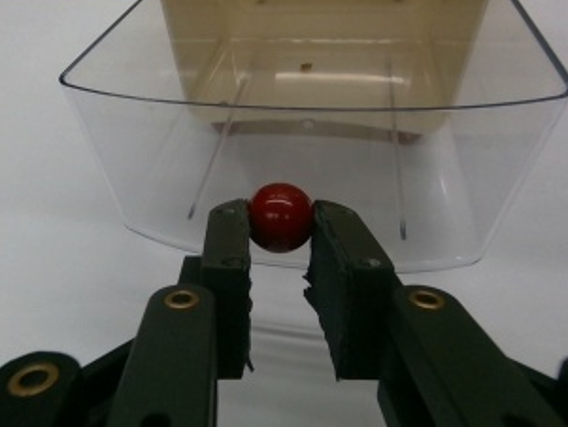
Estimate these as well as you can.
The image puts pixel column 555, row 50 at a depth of 264 millimetres.
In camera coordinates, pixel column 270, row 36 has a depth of 298 millimetres.
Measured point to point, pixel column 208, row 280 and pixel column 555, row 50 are 285 millimetres apart.
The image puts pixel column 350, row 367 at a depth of 79 millimetres.
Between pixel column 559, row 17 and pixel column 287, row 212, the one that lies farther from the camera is pixel column 559, row 17.
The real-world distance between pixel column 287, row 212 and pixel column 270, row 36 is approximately 241 millimetres.
